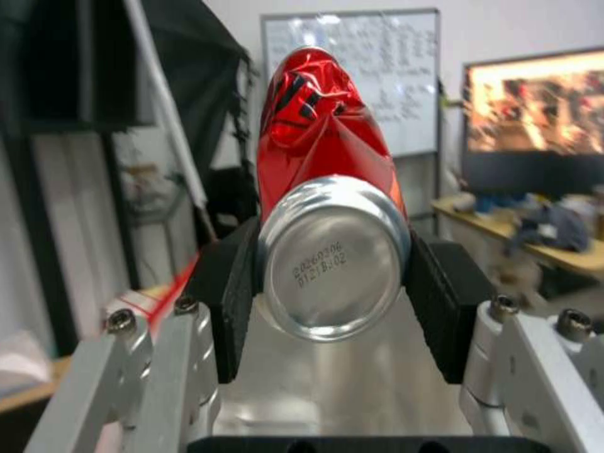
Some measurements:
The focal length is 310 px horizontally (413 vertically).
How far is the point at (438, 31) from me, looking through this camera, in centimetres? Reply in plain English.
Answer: Roughly 233.0 cm from the viewpoint.
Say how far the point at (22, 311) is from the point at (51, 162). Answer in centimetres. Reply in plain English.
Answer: Around 25.1 cm, point to point.
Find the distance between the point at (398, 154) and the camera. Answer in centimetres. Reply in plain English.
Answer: 237.8 cm or so.
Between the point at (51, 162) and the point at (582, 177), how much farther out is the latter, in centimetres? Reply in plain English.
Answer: Looks like 50.4 cm.
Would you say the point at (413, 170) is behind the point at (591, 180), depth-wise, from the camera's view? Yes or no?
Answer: yes
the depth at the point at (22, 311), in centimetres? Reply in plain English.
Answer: About 63.6 cm.
